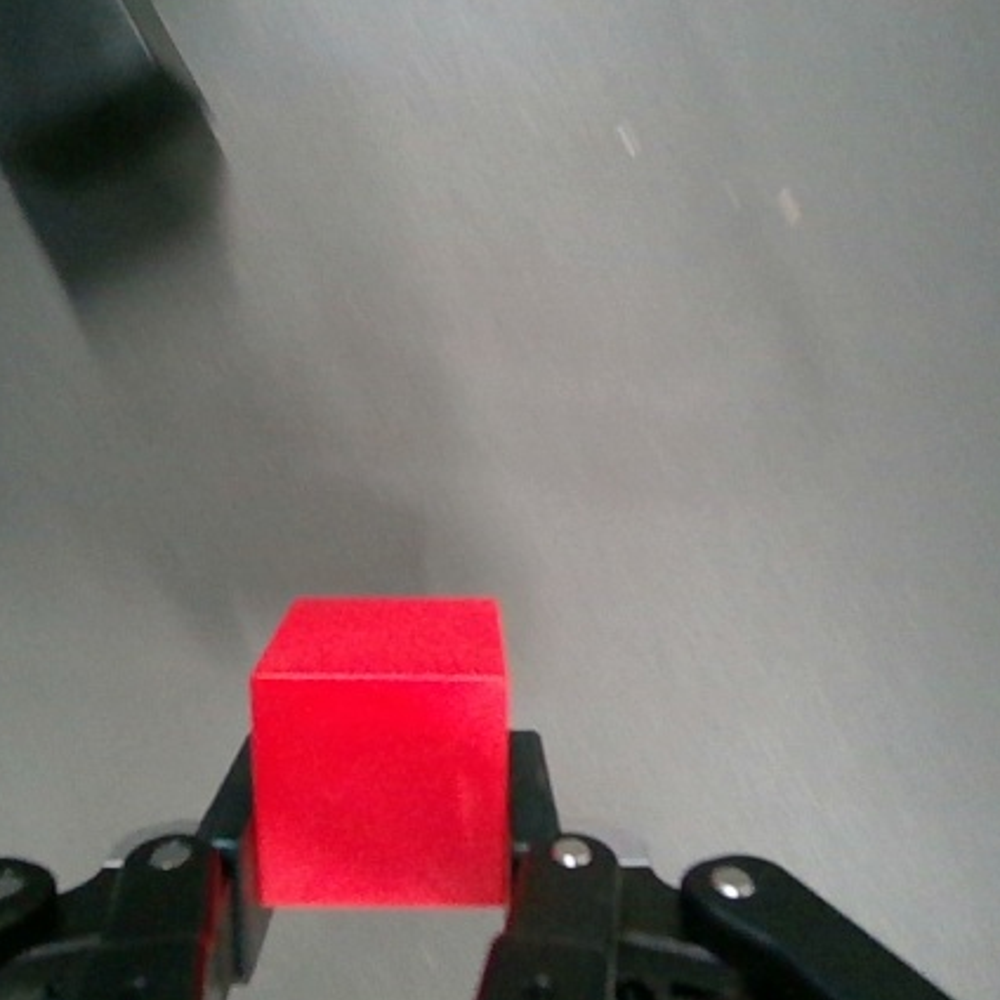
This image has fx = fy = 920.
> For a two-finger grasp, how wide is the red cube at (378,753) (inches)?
About 1.4 in.
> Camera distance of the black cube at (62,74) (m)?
About 0.142 m.
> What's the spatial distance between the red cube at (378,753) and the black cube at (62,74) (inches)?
About 4.5 in.
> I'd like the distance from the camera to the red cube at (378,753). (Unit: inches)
About 4.9 in.
